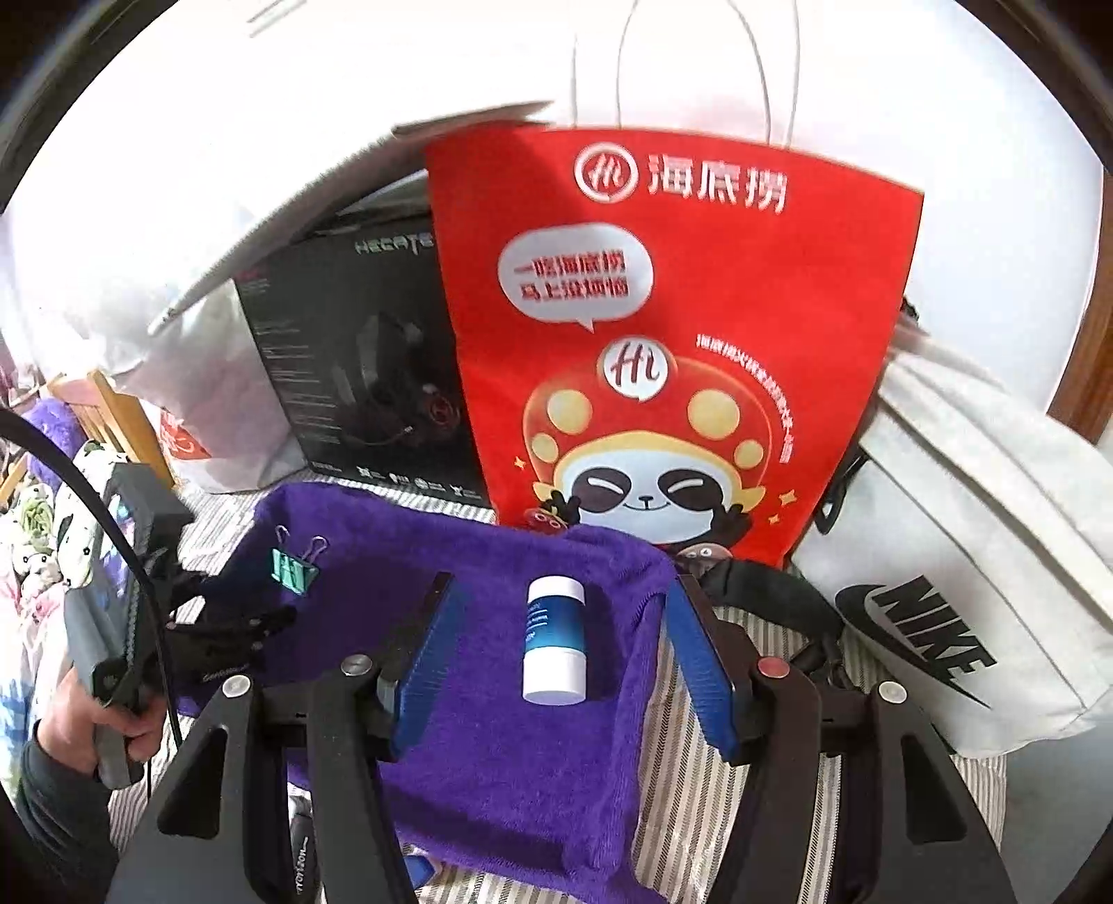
Give the position of the bottle in the camera frame (x right, y down, z forward), in inches. (-0.2, 3.8, 9.0)
Give three numbers, x, y, z, in inches: the position of the clip relative to the camera, with axes x right, y down, z forward. (-8.4, 3.1, 11.1)
